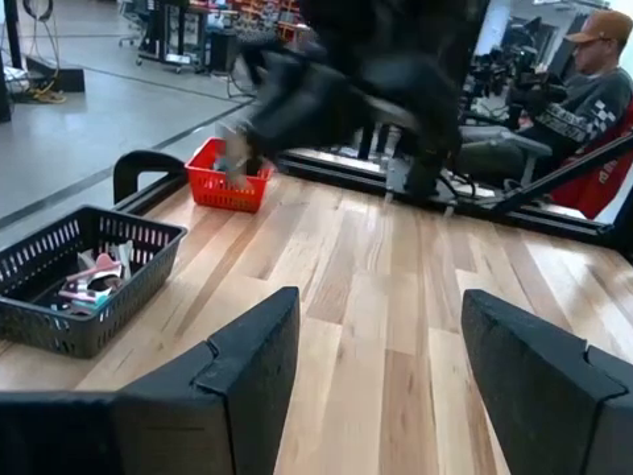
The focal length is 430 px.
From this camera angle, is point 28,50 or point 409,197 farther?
point 28,50

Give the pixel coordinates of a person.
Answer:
(580, 91)

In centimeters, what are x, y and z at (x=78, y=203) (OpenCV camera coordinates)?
(-121.9, -17.3, 226.8)

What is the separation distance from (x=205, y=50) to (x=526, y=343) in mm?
5647

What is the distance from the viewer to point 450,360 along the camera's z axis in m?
0.402

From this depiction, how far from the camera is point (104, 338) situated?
13.86 inches

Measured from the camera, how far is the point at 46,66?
3.659 meters

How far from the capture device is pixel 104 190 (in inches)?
96.21

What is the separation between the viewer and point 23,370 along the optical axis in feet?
1.066

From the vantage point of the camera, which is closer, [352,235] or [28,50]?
[352,235]

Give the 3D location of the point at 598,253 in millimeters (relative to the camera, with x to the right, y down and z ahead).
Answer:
(478, 28, 689)

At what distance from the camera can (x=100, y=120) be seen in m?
3.461

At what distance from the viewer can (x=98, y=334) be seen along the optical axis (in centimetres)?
34.0

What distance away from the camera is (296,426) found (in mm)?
315

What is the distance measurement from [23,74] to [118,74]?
1.119 m

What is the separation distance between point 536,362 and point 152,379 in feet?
0.204

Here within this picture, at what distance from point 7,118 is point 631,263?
3.784 metres

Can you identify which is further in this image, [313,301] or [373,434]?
[313,301]
